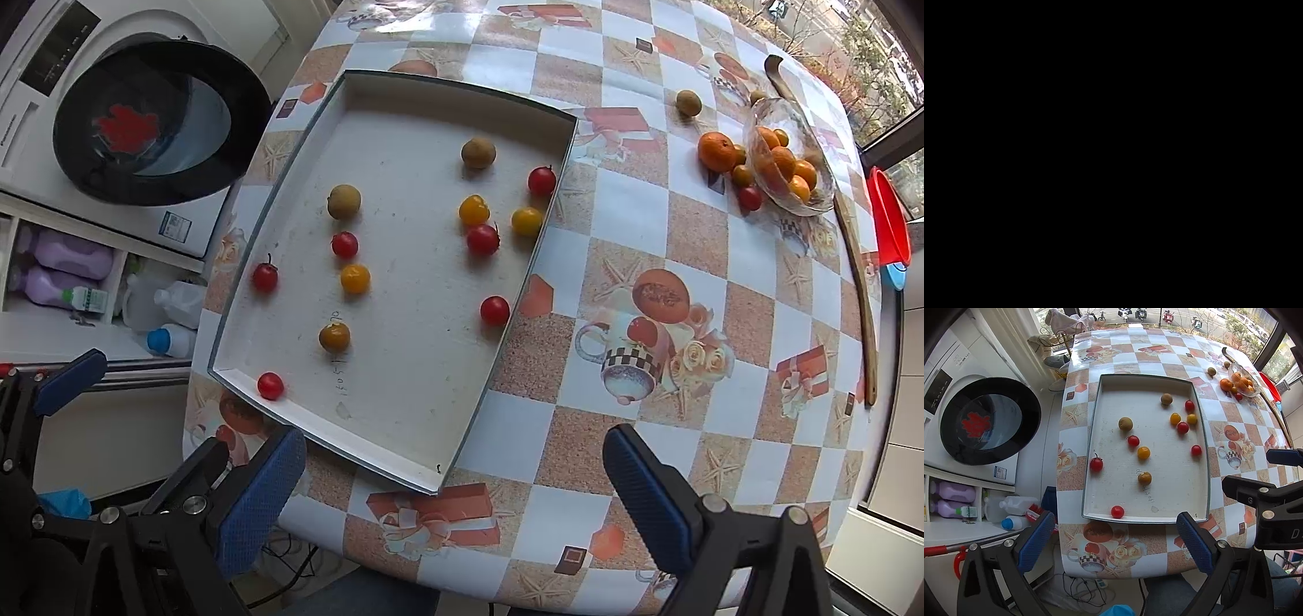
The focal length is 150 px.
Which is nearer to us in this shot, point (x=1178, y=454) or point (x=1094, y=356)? point (x=1178, y=454)
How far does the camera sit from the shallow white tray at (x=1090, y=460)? 9.8 inches
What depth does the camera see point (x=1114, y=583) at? 26.8 inches
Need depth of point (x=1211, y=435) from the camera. 10.3 inches
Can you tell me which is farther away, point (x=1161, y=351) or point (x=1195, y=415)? point (x=1161, y=351)
